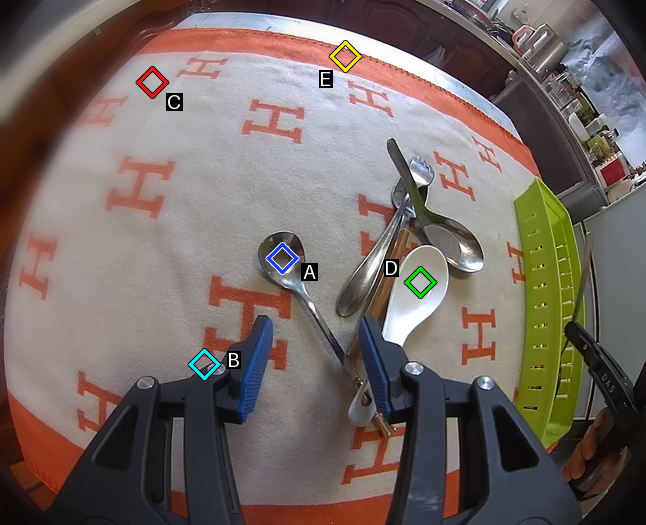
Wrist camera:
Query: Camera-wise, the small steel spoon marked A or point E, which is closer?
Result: the small steel spoon marked A
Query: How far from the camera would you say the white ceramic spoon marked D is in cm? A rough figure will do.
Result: 15 centimeters
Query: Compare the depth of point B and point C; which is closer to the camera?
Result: point B
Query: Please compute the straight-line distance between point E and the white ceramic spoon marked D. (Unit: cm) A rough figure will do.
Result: 28 centimeters
